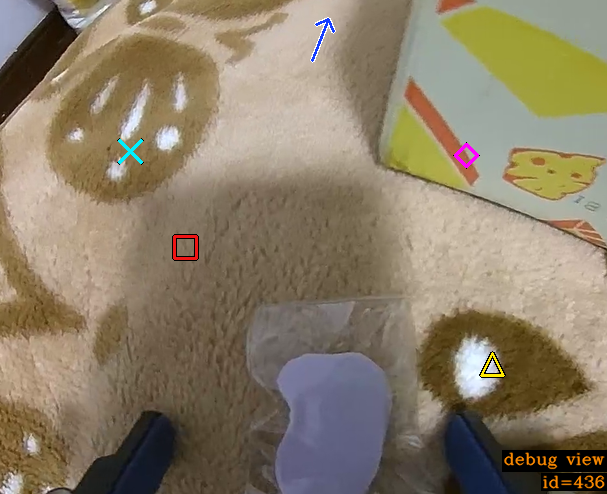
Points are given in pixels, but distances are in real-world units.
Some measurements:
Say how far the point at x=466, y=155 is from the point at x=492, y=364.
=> about 64 mm
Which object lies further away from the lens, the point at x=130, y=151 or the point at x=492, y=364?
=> the point at x=130, y=151
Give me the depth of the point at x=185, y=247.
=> about 135 mm
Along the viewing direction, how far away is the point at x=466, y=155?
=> about 110 mm
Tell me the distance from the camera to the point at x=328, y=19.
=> about 179 mm
